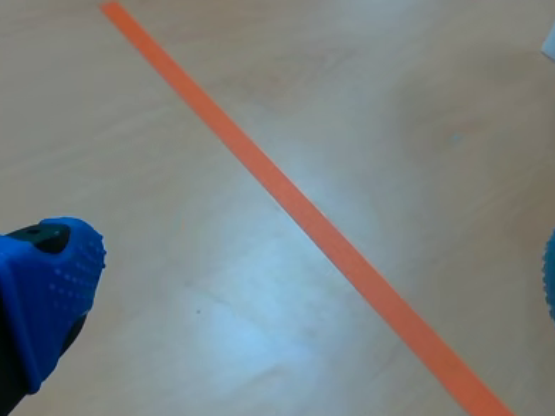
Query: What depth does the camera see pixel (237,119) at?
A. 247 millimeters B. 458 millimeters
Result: B
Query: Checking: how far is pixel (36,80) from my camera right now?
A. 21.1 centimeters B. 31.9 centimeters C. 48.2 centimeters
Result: C
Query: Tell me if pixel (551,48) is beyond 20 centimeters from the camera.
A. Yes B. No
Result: A
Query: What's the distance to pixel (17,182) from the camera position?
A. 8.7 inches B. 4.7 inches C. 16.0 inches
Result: C
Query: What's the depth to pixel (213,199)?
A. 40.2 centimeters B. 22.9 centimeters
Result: A
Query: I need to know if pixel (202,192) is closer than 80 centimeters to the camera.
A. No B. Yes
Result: B
